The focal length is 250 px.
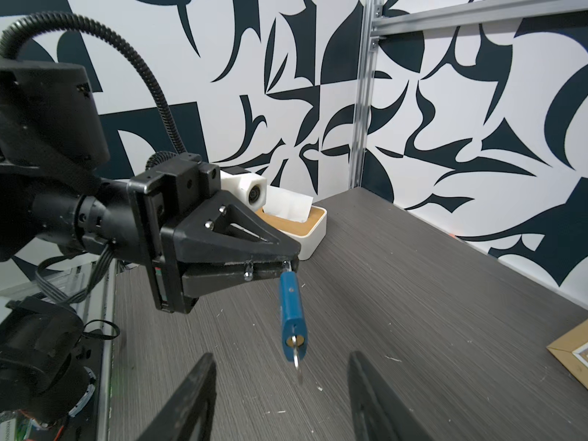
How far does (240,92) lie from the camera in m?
0.571

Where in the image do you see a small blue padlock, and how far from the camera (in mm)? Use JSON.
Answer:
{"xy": [292, 305], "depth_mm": 135}

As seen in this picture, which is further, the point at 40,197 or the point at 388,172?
the point at 388,172

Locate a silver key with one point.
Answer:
(296, 353)

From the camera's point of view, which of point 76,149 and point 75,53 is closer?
point 76,149

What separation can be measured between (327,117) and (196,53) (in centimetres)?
37.8

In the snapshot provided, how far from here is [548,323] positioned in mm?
407

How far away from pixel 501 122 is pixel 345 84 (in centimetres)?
38.2

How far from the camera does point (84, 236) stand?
162 mm

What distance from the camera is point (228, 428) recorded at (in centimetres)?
29.8

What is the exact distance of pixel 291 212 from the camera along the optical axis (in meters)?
0.576

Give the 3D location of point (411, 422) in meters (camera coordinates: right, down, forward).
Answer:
(0.029, 0.046, 0.061)

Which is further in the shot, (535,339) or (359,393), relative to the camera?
(535,339)

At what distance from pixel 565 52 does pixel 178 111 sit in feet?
2.240

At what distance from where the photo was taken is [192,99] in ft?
1.726

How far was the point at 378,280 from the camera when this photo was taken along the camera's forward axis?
19.15 inches

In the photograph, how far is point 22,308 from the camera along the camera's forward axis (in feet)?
0.854

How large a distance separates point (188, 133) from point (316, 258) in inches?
15.33

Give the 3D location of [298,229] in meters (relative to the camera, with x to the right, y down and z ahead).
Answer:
(0.007, 0.020, 0.533)
